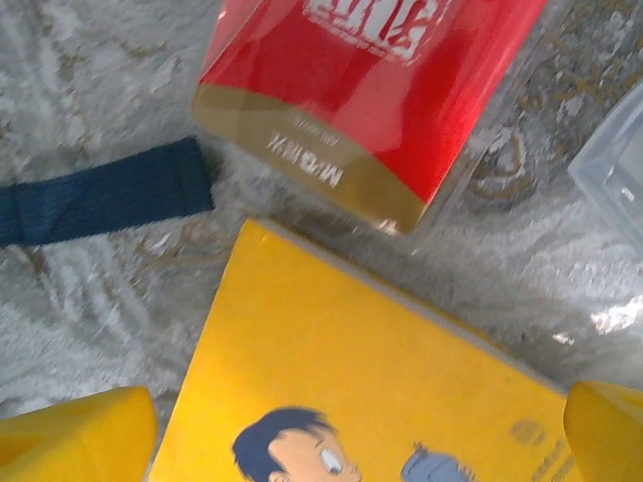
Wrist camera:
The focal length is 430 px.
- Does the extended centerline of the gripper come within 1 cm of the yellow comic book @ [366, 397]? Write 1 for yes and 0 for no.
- 0
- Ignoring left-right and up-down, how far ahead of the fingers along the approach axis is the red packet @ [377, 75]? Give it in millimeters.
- 55 mm
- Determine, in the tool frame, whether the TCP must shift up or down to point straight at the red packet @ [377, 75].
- up
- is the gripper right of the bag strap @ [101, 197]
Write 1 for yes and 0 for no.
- 1
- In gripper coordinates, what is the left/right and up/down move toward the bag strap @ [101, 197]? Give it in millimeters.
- left by 88 mm, up by 23 mm
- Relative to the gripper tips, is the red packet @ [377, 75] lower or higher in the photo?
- higher
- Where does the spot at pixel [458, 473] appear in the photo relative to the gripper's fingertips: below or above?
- below
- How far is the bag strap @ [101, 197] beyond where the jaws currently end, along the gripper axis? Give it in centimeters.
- 7.0 cm
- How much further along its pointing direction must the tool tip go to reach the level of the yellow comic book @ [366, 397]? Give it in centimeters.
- 3.6 cm
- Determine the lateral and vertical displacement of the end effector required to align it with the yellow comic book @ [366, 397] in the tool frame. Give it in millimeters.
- right by 2 mm, down by 34 mm
